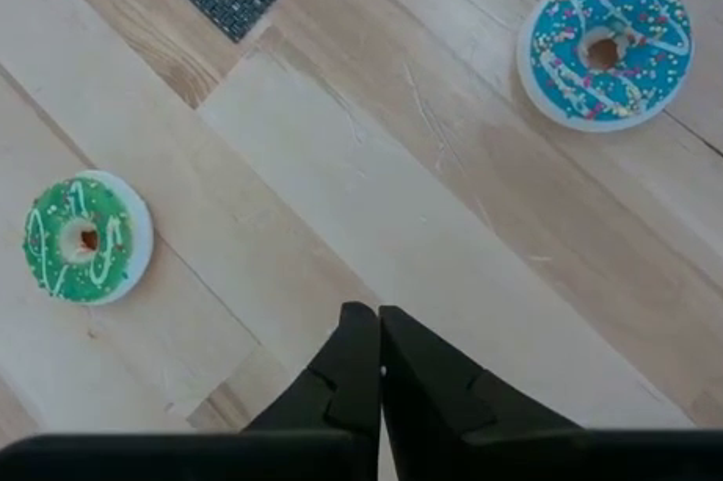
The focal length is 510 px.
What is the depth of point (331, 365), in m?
0.076
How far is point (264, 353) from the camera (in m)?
0.188
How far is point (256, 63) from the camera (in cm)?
18.7
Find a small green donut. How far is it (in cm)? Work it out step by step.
Pixel: (87, 243)
Opposite edges: (60, 182), (118, 298)
Apparent span = √((118 - 60)² + (298 - 182)²) = 130 px
Real span ≈ 4.7 cm
Distance from the camera = focal length · real span / apparent span = 510 · 4.7 / 130 = 18.4 cm
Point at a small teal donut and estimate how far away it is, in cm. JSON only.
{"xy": [617, 5], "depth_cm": 14.8}
